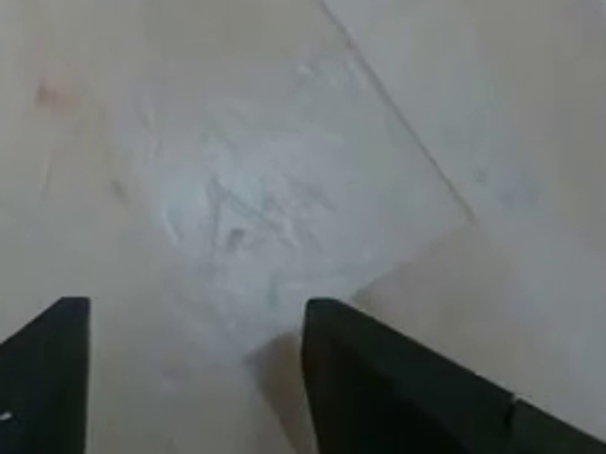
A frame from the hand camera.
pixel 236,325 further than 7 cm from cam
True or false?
True.
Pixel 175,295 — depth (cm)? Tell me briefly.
Maybe 12.0 cm.
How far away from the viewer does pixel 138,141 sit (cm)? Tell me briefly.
Roughly 12.5 cm from the viewpoint.
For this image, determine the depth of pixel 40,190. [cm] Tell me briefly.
I'd say 11.9 cm.
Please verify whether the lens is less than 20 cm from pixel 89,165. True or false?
True.
